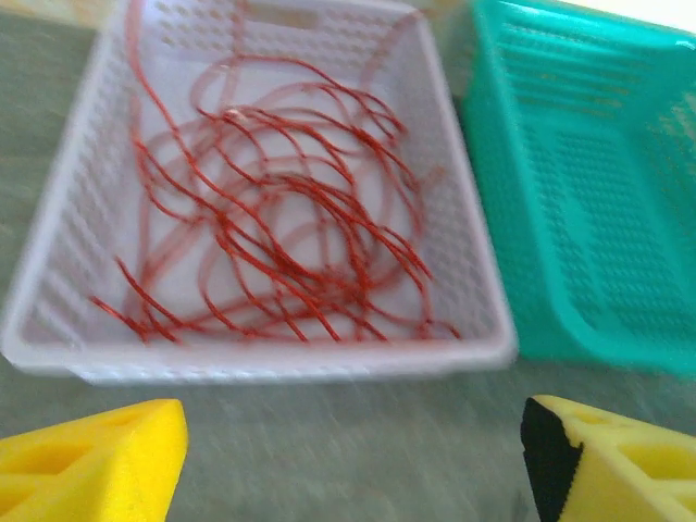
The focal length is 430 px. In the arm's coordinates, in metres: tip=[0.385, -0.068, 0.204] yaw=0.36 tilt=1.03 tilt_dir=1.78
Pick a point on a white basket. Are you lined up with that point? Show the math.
White basket: at (57, 332)
Spot straight below the gripper: (276, 488)
Gap right in the picture ≈ -0.124 m
Gap up in the picture ≈ 0.067 m
Picture right, in the arm's axes = (cos(yaw), sin(yaw)) = (cos(0.36), sin(0.36)) = (0.936, 0.352)
Picture up, in the arm's axes = (-sin(yaw), cos(yaw)) = (-0.352, 0.936)
Move = gap right * picture right + gap up * picture up = -0.124 * (0.936, 0.352) + 0.067 * (-0.352, 0.936) = (-0.140, 0.019) m
New position = tip + move = (0.385, -0.068) + (-0.140, 0.019) = (0.245, -0.049) m
Distance to move = sqrt((-0.140)^2 + 0.019^2) = 0.141 m
Lined up (within 0.02 m)? 0.141 >= 0.02, so no
